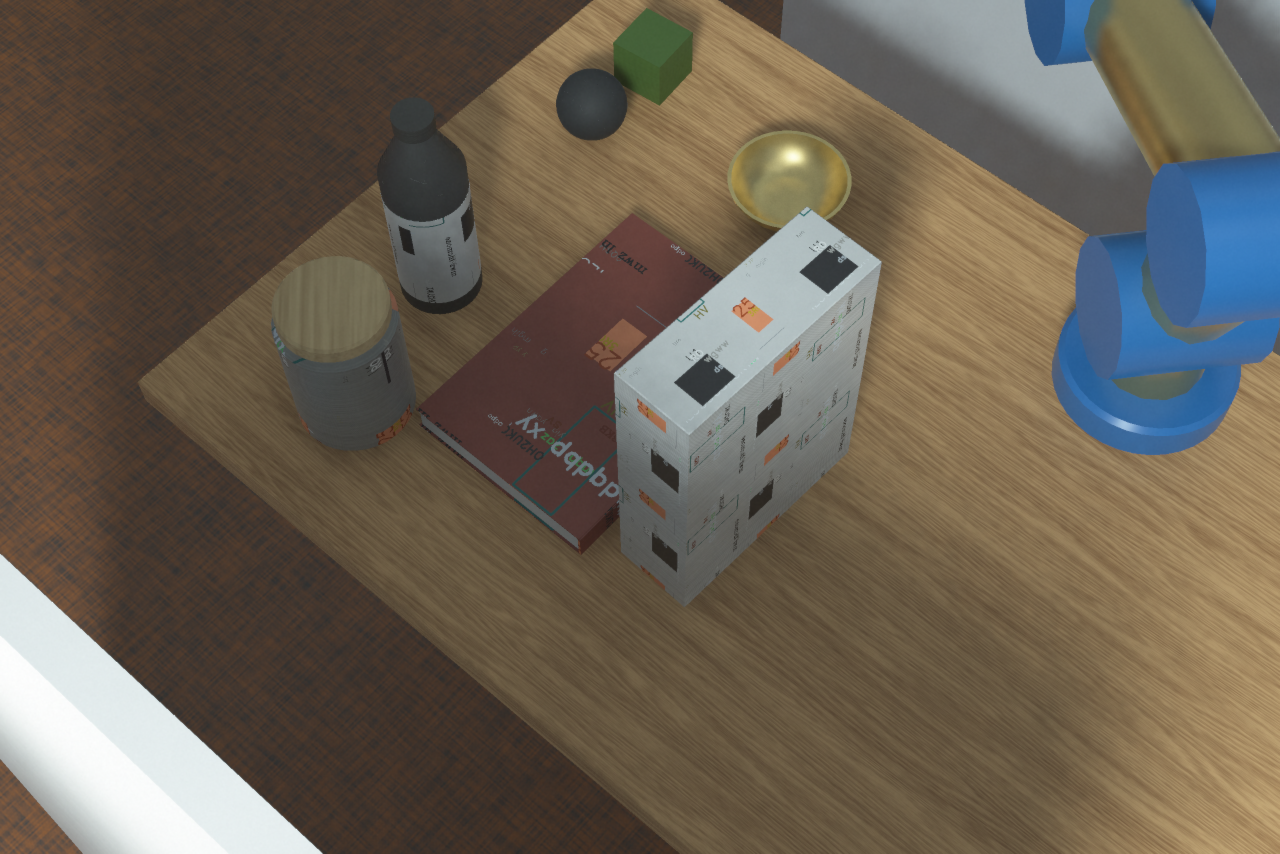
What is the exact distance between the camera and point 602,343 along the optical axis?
1.350m

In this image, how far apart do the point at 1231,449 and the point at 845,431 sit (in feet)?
0.935

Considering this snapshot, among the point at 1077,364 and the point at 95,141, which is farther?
the point at 95,141

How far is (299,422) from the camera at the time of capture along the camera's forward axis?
1.344 m

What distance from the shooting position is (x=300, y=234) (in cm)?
224.9

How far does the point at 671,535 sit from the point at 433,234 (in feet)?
0.950

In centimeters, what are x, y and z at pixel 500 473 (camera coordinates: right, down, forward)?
(-9.8, 3.3, 129.5)

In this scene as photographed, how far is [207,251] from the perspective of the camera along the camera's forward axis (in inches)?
88.10

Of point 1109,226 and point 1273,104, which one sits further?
point 1109,226

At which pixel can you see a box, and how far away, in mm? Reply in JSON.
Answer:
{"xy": [742, 403], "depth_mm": 1097}

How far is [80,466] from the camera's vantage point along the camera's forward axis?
2086 millimetres

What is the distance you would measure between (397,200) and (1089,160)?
74.0cm

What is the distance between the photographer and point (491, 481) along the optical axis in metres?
1.317

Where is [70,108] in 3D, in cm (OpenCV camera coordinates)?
(-73.0, -40.8, 235.5)

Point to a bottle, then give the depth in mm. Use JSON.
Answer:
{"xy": [429, 212], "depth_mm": 1284}

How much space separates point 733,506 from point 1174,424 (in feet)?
1.091

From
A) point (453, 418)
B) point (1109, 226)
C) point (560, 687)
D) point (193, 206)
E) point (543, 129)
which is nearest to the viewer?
point (560, 687)

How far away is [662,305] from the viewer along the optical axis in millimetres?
1366

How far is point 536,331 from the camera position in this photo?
1356 millimetres
